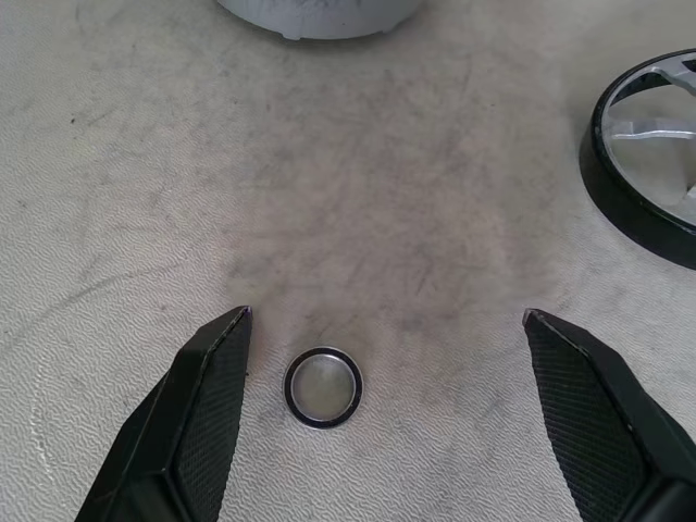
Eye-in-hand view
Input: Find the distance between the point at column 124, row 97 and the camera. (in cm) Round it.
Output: Approx. 14 cm
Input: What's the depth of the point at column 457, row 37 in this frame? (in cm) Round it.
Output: Approx. 17 cm
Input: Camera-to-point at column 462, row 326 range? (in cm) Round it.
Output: Approx. 12 cm
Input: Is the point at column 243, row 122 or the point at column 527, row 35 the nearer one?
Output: The point at column 243, row 122
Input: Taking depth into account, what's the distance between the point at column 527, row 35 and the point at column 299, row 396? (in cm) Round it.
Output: Approx. 17 cm
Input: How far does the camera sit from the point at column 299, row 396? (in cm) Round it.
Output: Approx. 11 cm
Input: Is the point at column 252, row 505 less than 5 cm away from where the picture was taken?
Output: No
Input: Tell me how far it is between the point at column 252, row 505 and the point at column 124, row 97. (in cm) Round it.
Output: Approx. 13 cm
